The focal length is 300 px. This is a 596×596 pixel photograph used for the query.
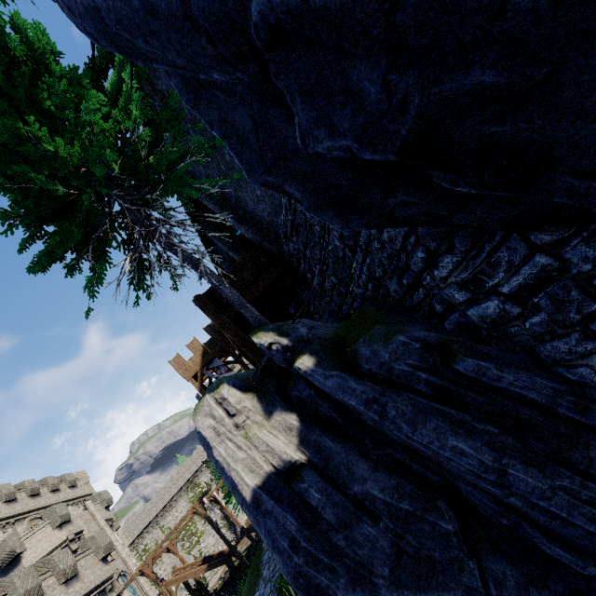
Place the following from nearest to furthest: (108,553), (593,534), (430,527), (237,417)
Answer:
(593,534), (430,527), (237,417), (108,553)

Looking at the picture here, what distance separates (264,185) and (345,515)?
4.08 meters

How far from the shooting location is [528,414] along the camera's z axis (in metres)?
3.12

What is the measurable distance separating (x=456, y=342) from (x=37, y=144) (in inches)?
295

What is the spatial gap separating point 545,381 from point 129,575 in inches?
1665

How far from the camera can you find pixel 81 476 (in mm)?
40625

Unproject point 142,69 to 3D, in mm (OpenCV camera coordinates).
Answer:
(-3654, -5355, 6980)

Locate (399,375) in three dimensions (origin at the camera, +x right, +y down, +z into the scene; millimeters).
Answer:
(1252, 955, 3658)

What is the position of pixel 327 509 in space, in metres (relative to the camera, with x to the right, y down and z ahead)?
(0.37, 2.67, 3.76)

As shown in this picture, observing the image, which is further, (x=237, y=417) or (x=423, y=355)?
(x=237, y=417)

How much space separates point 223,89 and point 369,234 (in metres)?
2.90

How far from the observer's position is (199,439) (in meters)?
5.42

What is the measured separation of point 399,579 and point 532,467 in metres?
1.91

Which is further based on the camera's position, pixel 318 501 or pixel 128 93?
pixel 128 93

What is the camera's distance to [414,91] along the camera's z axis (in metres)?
1.44

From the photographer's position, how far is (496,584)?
3.23 metres

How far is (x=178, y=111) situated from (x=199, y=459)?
60887mm

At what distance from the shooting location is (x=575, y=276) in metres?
2.45

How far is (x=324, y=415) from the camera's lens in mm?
4637

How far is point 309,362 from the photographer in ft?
14.4

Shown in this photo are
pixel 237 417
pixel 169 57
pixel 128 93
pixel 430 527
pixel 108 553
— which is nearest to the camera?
pixel 169 57

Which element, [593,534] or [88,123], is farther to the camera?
[88,123]

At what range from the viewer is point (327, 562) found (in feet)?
11.3
